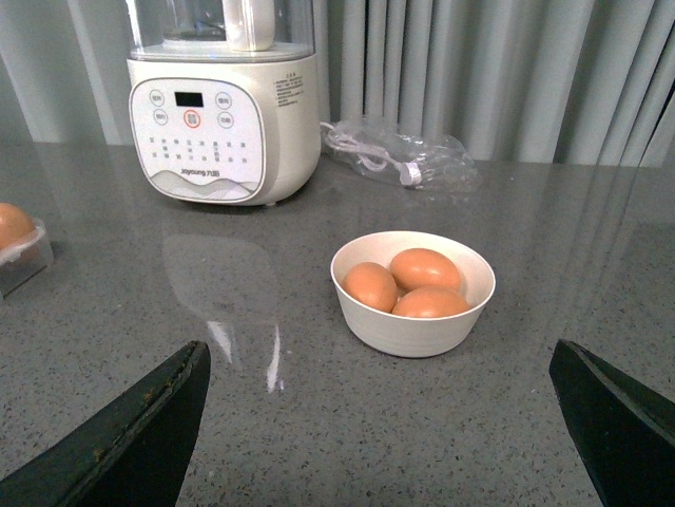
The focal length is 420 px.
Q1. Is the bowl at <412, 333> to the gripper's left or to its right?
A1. Right

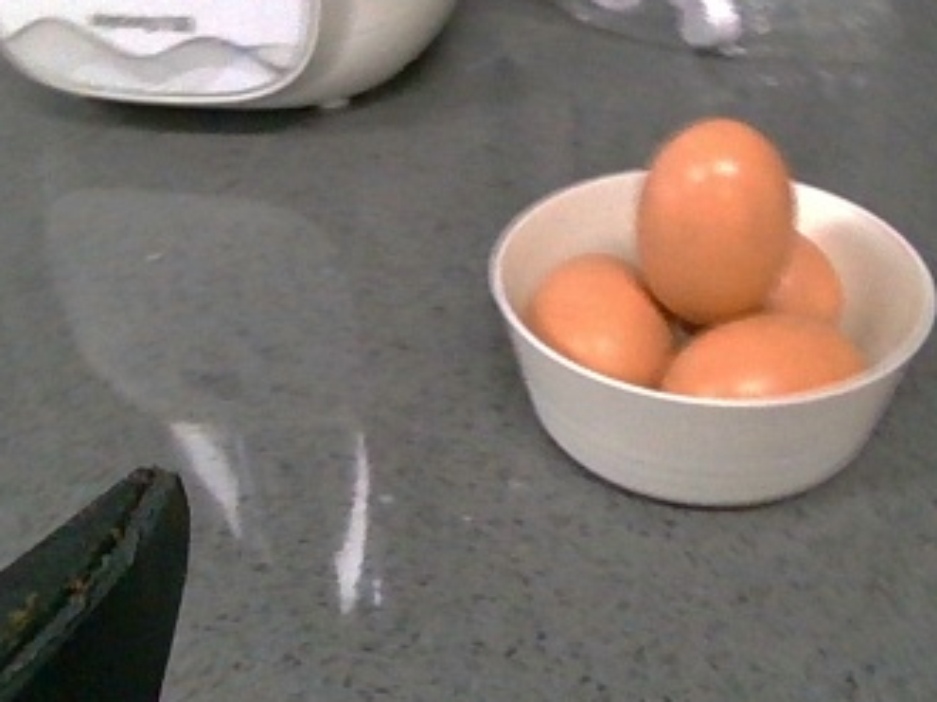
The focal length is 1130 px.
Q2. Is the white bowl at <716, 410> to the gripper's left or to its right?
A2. Right

